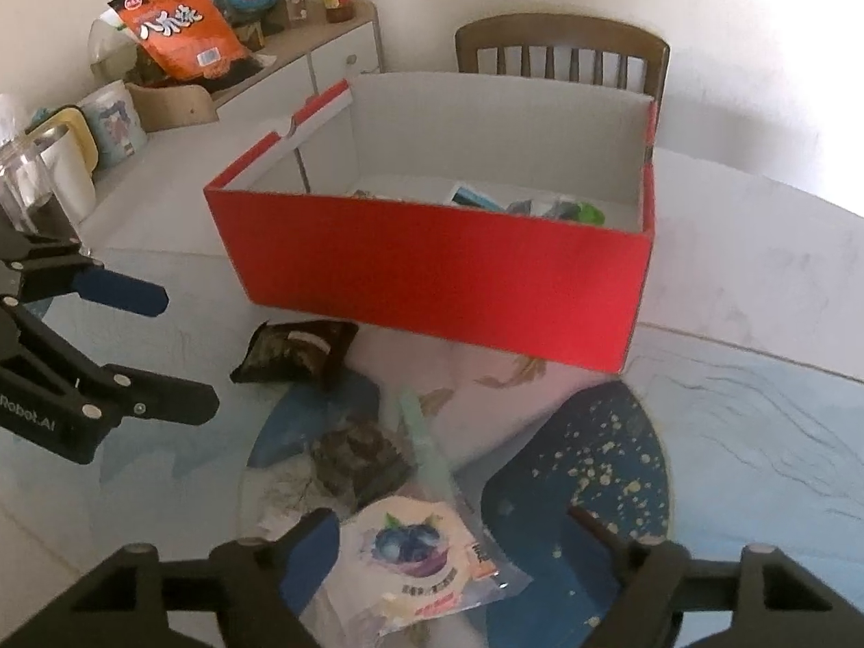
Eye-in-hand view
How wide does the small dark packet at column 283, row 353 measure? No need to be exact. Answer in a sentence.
The small dark packet at column 283, row 353 measures 4 cm across.
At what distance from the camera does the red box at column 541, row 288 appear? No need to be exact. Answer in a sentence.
The distance from the camera to the red box at column 541, row 288 is 27 cm.
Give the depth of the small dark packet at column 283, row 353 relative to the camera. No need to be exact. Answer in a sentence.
The distance from the camera to the small dark packet at column 283, row 353 is 30 cm.
